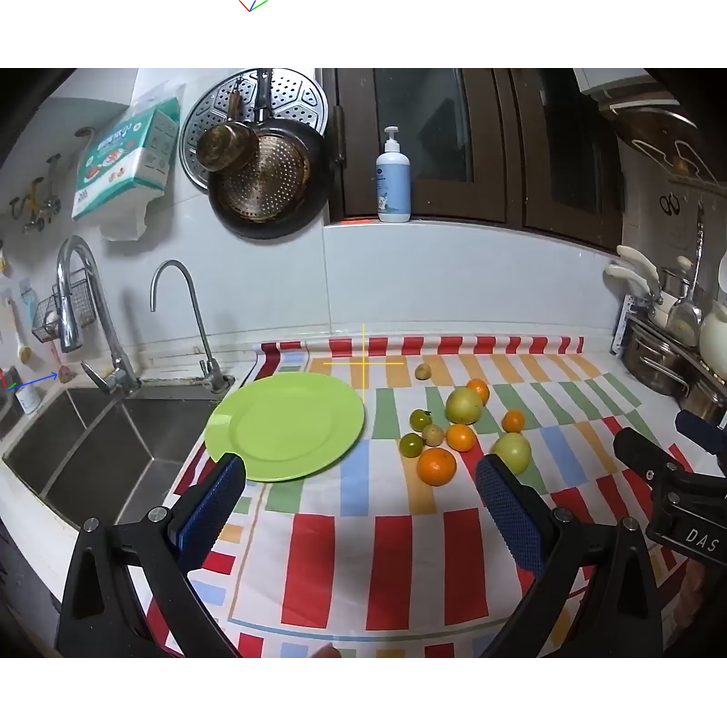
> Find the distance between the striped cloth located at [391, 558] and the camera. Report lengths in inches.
8.2 in.
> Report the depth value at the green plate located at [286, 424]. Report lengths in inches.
14.5 in.
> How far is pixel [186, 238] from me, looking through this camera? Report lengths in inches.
16.7 in.
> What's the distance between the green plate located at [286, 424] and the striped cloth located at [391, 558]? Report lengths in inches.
8.9 in.
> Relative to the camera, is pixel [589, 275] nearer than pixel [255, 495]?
No.
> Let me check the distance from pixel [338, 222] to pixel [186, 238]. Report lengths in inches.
12.1 in.
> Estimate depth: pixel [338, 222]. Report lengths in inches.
18.1 in.
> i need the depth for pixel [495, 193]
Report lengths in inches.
17.1 in.
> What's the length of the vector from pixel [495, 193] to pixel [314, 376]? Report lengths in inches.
20.2 in.
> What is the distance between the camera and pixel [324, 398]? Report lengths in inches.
16.0 in.
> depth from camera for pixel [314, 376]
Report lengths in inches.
17.5 in.
